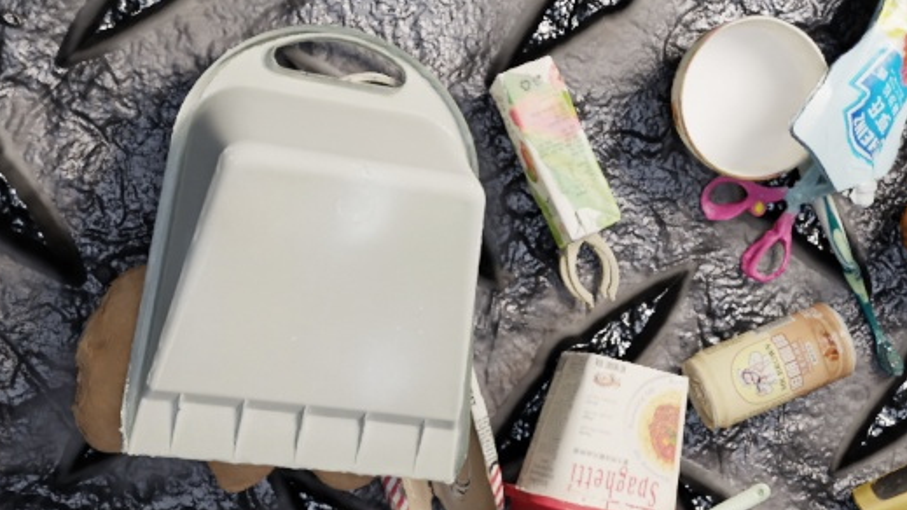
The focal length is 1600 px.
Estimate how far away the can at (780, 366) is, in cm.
116.4
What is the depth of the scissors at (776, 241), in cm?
116.7
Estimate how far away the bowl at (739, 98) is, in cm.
112.7
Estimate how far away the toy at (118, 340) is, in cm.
106.0
